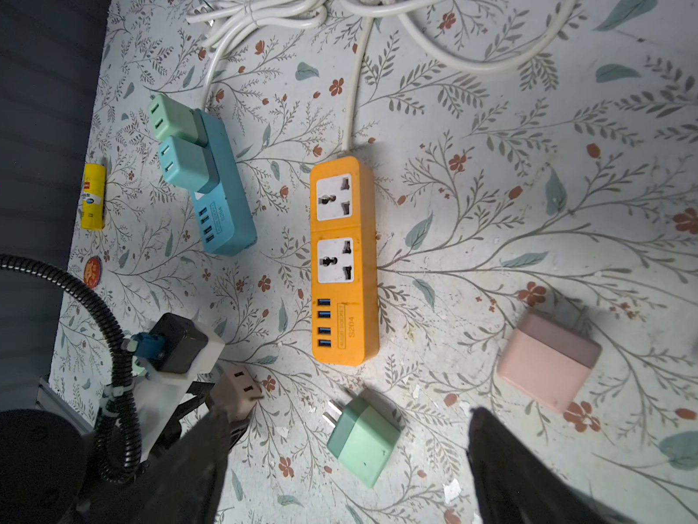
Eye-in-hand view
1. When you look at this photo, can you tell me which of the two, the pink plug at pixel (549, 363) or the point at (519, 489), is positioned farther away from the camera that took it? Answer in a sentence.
The pink plug at pixel (549, 363) is further away.
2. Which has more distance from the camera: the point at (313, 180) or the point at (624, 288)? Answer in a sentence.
The point at (313, 180) lies farther out.
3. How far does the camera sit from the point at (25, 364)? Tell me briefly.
Looks like 52.9 cm.
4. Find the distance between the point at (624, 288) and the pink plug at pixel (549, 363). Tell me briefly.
roughly 6.6 cm
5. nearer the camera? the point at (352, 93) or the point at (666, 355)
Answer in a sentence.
The closer one is the point at (666, 355).
